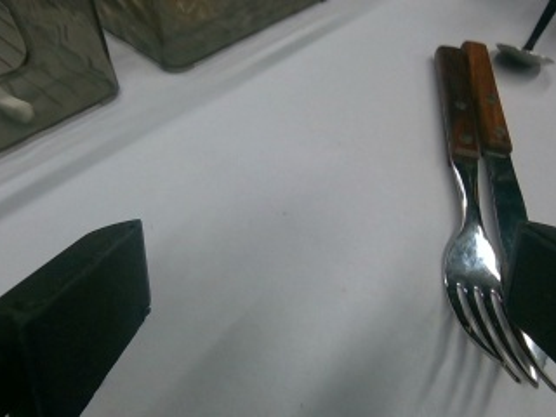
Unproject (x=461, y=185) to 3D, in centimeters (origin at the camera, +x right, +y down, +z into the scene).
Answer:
(8.3, -1.1, 16.7)

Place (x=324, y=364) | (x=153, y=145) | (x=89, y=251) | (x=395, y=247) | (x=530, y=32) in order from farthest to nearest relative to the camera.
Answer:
(x=530, y=32), (x=153, y=145), (x=395, y=247), (x=324, y=364), (x=89, y=251)

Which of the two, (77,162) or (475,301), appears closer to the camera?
(475,301)

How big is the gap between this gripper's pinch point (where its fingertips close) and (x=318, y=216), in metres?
0.05

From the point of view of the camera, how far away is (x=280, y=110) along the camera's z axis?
198 millimetres

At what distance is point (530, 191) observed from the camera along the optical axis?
6.91 inches

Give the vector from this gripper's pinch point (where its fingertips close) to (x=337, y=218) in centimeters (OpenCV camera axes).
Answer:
(1.2, -0.3, 4.6)

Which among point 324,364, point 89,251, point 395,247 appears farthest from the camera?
point 395,247

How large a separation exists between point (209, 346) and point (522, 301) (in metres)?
0.09

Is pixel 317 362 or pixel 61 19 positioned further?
pixel 61 19

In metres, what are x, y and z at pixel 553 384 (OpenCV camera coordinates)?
(0.092, 0.059, 0.121)

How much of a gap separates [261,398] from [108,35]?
218 millimetres

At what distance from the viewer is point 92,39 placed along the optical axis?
168 mm

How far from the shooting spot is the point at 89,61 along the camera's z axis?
0.17 metres

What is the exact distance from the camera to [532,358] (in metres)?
0.12

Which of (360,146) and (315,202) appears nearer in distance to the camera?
(315,202)

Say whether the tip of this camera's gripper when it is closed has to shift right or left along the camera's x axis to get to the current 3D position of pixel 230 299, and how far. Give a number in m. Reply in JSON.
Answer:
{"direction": "left", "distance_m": 0.031}

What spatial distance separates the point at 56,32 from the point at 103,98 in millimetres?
38

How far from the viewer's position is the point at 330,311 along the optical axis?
5.28 inches

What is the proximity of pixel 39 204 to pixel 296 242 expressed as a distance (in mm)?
104

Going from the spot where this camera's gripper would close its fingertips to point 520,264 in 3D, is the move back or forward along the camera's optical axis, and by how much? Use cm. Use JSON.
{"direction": "back", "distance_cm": 3.1}

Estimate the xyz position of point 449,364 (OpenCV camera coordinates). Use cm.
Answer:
(5.8, 5.3, 12.5)

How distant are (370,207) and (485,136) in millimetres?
75

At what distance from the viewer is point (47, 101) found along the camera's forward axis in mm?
168

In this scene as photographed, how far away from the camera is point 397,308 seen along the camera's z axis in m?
0.14

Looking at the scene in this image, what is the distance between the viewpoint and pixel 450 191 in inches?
6.77

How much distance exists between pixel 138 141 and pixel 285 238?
0.09 meters
